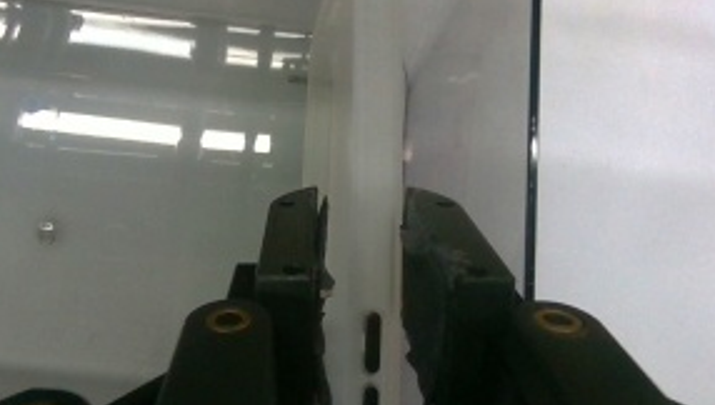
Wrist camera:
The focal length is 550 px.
What's the z-distance of the spot at pixel 103,51 from the camera? [centimeters] No need to be exact. Return JSON. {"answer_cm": 18}
What's the z-distance of the spot at pixel 203,46 from the camera? [centimeters] No need to be exact. Return JSON. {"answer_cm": 19}
depth from camera for the spot at pixel 608,111
[centimeters] No need to be exact. Return JSON. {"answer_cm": 21}
the spot at pixel 178,183 vs the spot at pixel 613,26, which is further away
Return JSON. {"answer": "spot at pixel 613,26"}
Please tell me the depth of the spot at pixel 676,371 as seen from the camera. [centimeters] No need to be exact. Return JSON. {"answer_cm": 19}
